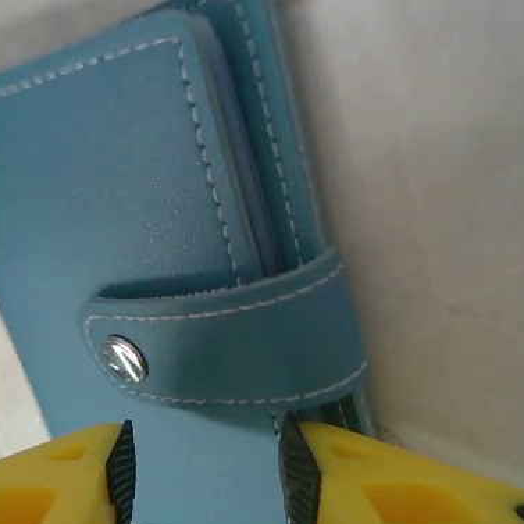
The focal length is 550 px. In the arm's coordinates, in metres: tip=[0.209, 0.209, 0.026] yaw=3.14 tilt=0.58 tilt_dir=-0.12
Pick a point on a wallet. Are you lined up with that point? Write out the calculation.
Wallet: at (109, 202)
Where the gripper would land: (221, 435)
Offset right in the picture ≈ -0.020 m
Offset up in the picture ≈ 0.040 m
Picture right, in the arm's axes = (cos(yaw), sin(yaw)) = (cos(3.14), sin(3.14)) = (-1.000, 0.002)
Picture up, in the arm's axes = (-sin(yaw), cos(yaw)) = (-0.002, -1.000)
Move = offset right × picture right + offset up × picture up = -0.020 × (-1.000, 0.002) + 0.040 × (-0.002, -1.000) = (0.020, -0.040) m
Goal = tip + move = (0.209, 0.209) + (0.020, -0.040) = (0.229, 0.169) m
Distance to move = √(0.020² + (-0.040)²) = 0.045 m
Lined up (within 0.02 m)? 0.045 ≥ 0.02, so no
